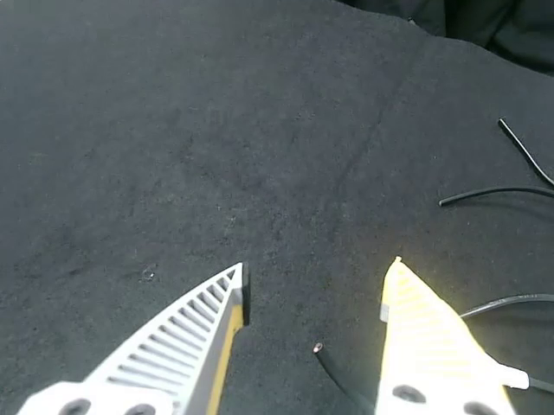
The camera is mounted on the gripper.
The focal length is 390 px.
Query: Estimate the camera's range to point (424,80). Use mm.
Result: Its depth is about 353 mm.
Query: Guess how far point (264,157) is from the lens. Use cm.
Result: Maybe 29.0 cm.
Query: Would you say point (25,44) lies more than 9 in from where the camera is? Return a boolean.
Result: True
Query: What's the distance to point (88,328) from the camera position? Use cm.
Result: 21.6 cm or so.
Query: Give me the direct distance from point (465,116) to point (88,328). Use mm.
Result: The distance is about 322 mm.
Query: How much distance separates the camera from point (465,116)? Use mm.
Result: The camera is 333 mm from point (465,116).
